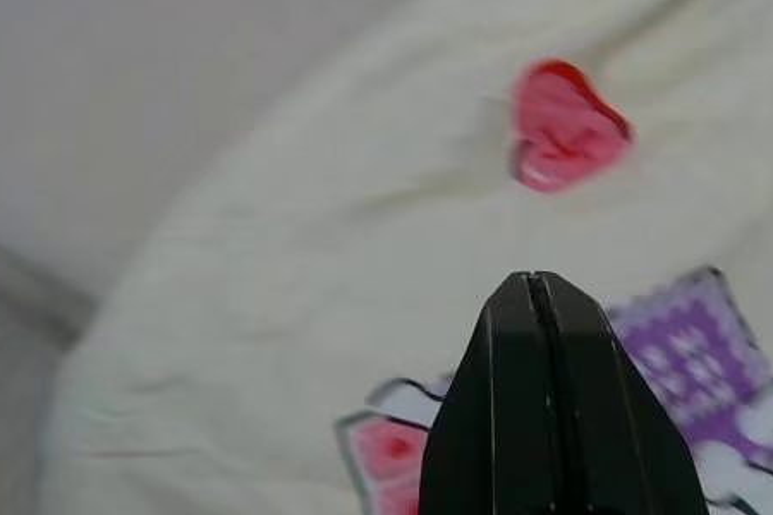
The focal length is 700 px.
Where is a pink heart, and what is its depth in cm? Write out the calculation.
Position in the image: (566, 124)
Opposite edges: (515, 88), (595, 175)
Size in the image = √((595 - 515)² + (175 - 88)²) = 118 px
Physical size ≈ 6.2 cm
Depth = focal length · physical size / size in the image = 700 · 6.2 / 118 = 36.8 cm
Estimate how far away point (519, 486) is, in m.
0.067
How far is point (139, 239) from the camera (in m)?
0.391
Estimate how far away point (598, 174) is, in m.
0.347
